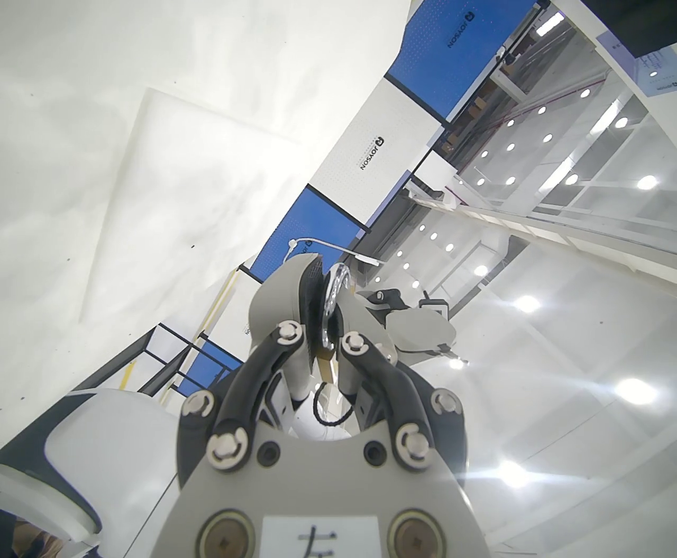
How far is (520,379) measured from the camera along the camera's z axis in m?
6.462

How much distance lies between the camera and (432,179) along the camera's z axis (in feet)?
31.765

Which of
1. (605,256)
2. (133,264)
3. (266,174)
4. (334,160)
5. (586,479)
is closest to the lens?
(133,264)

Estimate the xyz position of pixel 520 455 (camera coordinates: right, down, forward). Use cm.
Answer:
(456.7, 420.8, 566.1)

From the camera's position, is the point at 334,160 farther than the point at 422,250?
No

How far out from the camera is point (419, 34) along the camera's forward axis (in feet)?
8.052

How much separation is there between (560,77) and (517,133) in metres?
2.185

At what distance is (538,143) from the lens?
8.415 metres

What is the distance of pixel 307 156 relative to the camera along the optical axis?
462 millimetres

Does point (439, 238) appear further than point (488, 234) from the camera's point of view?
Yes

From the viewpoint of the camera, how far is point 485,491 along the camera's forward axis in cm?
576.8

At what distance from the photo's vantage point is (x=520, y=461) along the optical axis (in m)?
5.613

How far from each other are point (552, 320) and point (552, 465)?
11.602 ft

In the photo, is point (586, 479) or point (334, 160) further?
point (586, 479)

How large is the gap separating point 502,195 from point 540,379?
605.2 cm

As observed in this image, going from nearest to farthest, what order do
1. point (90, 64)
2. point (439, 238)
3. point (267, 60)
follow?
point (90, 64), point (267, 60), point (439, 238)

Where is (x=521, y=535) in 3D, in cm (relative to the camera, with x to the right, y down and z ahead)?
(410.3, 546.5, 477.6)

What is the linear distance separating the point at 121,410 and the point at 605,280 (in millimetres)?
9275

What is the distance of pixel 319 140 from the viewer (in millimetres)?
459

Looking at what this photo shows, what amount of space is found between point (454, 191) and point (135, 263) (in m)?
11.073

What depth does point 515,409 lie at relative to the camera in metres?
6.208

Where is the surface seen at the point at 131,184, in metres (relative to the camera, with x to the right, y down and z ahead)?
(-0.123, -0.059, 0.151)

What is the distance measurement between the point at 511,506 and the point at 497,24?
8678 mm
